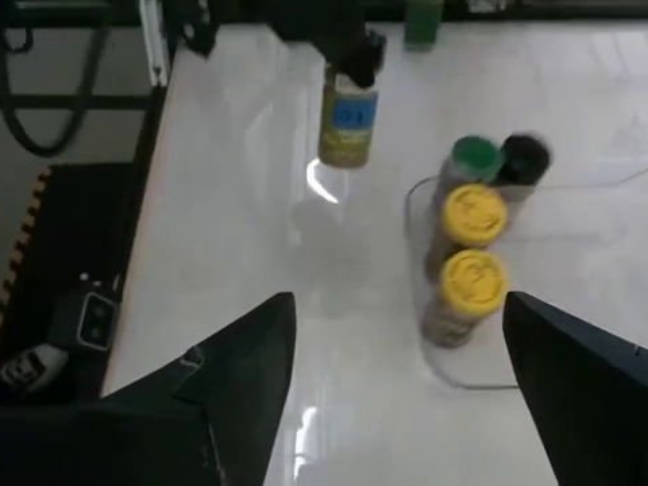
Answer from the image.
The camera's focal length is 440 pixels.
Aligning the TCP with the yellow-lidded spice jar located at (474, 282) requires a shift to the right.
From the end effector fingertips to the yellow lid located at (474, 208) it is 24.8 cm.
From the viewpoint of this photo, the yellow-lidded spice jar located at (474, 282) is 31.5 cm away.
